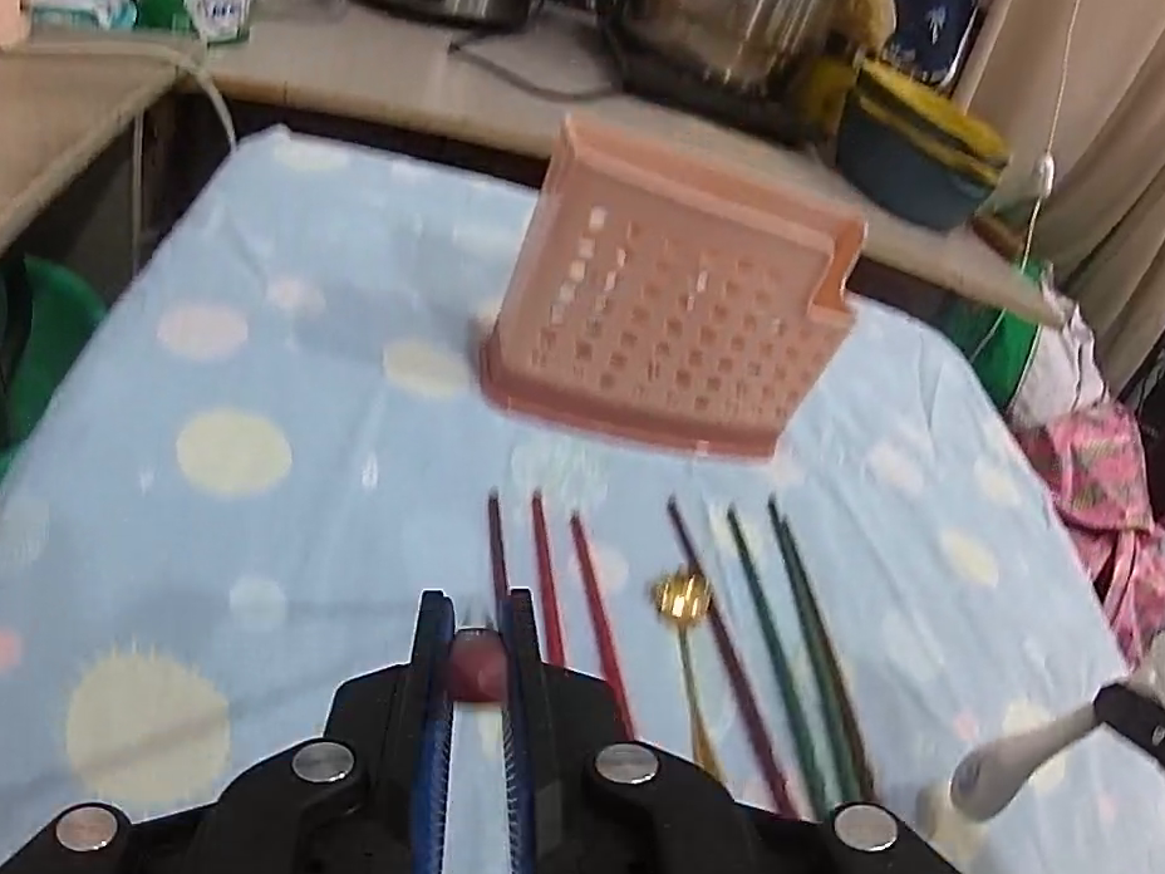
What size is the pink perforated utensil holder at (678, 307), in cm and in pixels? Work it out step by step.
Physical span ~ 15.9 cm
Opposite edges: (635, 441), (721, 160)
Span in pixels = sqrt((721 - 635)**2 + (441 - 160)**2) = 294 px
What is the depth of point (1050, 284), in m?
0.99
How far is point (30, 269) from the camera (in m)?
0.68
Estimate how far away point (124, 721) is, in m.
0.24
